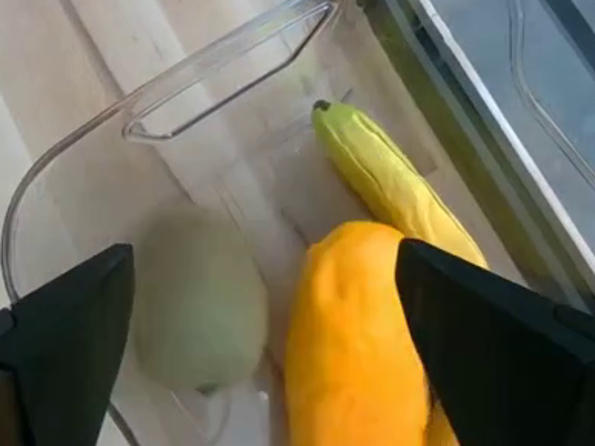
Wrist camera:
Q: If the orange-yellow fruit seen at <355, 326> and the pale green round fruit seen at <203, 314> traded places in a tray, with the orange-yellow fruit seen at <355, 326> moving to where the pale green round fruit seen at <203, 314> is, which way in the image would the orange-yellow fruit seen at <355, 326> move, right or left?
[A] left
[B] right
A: [A]
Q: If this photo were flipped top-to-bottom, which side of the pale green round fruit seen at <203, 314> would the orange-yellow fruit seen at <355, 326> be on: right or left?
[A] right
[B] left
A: [A]
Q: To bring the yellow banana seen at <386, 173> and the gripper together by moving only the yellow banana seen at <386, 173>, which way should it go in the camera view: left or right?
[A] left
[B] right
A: [A]
